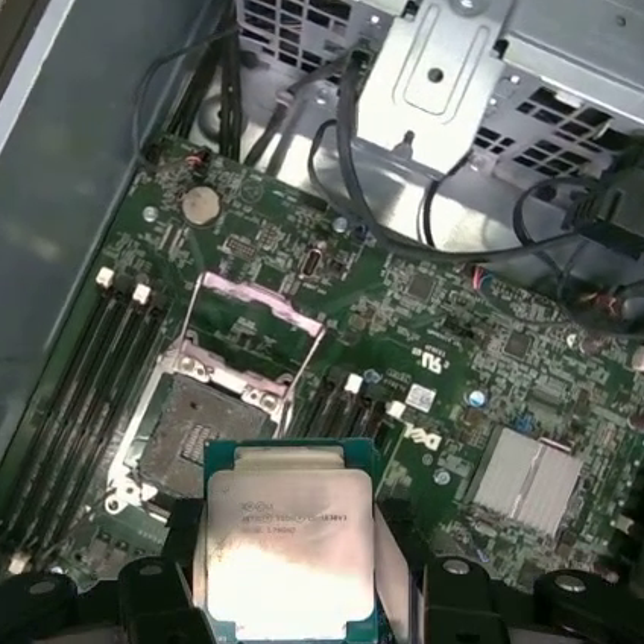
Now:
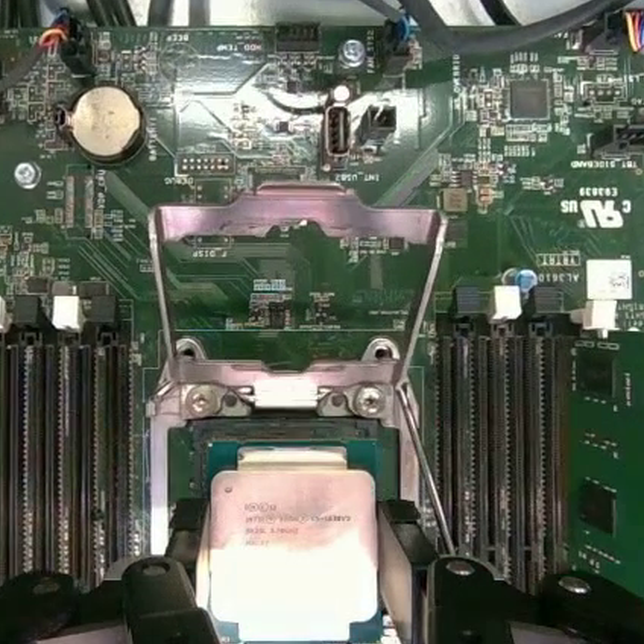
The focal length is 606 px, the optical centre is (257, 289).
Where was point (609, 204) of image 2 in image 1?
[438, 359]
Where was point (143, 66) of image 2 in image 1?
[232, 183]
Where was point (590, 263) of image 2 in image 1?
[414, 385]
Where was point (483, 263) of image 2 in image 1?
[360, 360]
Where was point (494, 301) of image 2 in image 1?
[347, 380]
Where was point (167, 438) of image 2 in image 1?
[160, 377]
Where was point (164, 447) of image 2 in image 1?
[157, 381]
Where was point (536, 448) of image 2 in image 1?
hidden
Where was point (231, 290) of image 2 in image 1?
[225, 317]
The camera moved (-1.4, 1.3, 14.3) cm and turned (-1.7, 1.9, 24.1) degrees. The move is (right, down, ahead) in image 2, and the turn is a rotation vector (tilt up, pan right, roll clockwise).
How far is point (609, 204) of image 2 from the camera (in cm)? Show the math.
Match in image 1: (438, 359)
Lens distortion: small
With the camera's turn undone = (438, 359) rotated by (1.7, -1.9, -24.1) degrees = (426, 266)
Parallax in x = 426 - 609 = -183 px
Pixels from centre = 426 - 257 = 169 px
Depth = (focal length * move right - pixels from centre * move ahead) / parallax = (606 * (-1.4) - 169 * 14.3) / (-183) = (-848.4 - 2416.7) / (-183) = -3265.1 / (-183) = 17.8 cm
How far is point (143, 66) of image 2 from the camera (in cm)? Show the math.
Match in image 1: (232, 183)
Lens distortion: small
With the camera's turn undone = (232, 183) rotated by (1.7, -1.9, -24.1) degrees = (167, 188)
Parallax in y = 188 - 66 = 122 px
Pixels from centre = 188 - 289 = -101 px
Depth = (focal length * move down - pixels from centre * move ahead) / parallax = (606 * 1.3 - (-101) * 14.3) / 122 = (787.8 - (-1444.3)) / 122 = 2232.1 / 122 = 18.3 cm
